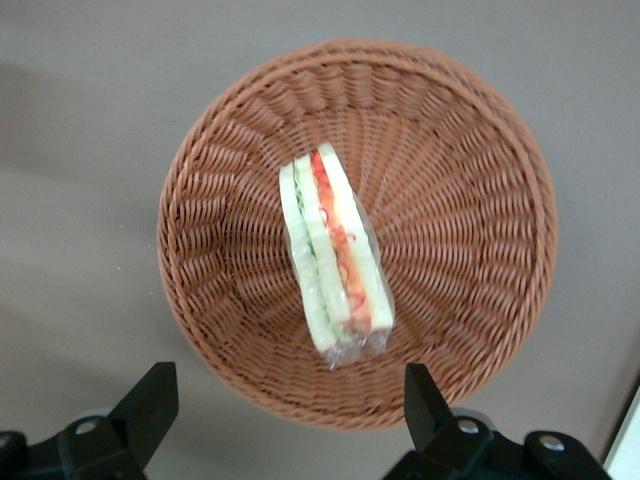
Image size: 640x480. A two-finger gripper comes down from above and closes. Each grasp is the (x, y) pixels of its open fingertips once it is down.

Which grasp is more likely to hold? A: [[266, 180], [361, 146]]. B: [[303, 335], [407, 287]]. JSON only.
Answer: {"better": "B", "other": "slips"}

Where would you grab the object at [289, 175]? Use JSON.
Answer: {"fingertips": [[284, 291], [399, 259]]}

